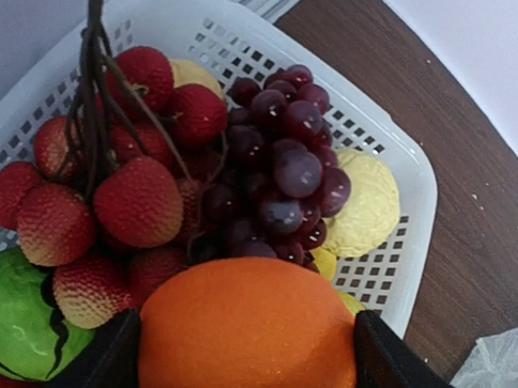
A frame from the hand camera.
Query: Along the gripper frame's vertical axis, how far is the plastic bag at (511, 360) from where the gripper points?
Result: The gripper should go 282 mm down.
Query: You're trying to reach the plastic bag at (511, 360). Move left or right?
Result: I'm going with right.
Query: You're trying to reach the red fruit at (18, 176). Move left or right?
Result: I'm going with left.
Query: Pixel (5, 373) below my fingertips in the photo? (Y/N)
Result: Y.
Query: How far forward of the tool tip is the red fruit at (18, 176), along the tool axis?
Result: The red fruit at (18, 176): 66 mm.
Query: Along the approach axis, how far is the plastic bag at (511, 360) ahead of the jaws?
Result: 107 mm from the fingertips.
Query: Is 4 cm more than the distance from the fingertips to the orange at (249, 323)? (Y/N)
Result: Y
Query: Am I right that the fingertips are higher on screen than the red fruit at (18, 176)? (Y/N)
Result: N.
